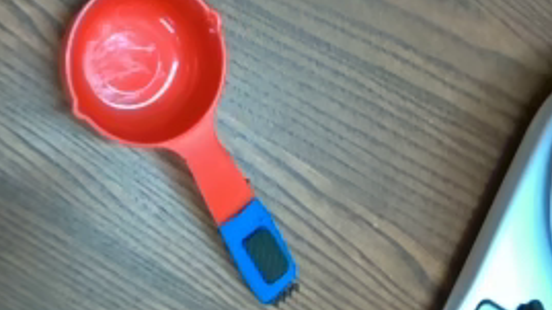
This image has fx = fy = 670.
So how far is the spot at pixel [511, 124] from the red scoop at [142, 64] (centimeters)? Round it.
20 cm.
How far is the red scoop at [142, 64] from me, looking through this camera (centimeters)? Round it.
27 cm.
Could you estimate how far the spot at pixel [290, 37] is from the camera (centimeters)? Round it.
31 cm.
